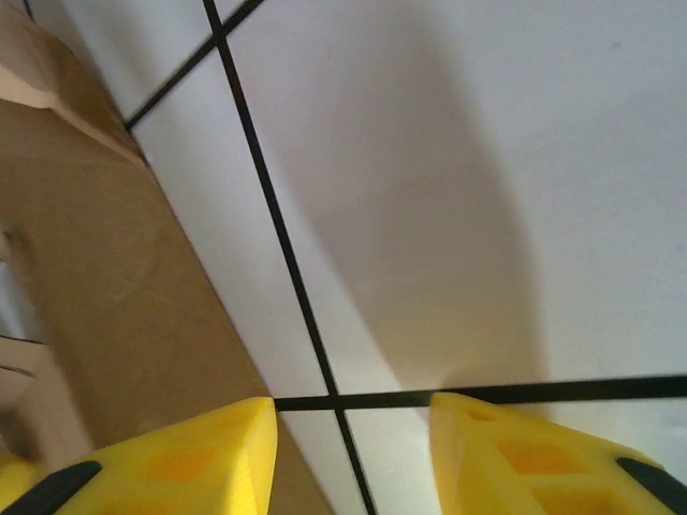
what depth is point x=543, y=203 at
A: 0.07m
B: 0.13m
A
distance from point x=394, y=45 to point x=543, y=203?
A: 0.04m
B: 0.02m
A
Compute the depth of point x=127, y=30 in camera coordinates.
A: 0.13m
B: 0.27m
A
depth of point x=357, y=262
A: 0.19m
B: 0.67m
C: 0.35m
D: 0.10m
D
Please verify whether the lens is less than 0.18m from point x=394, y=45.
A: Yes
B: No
A
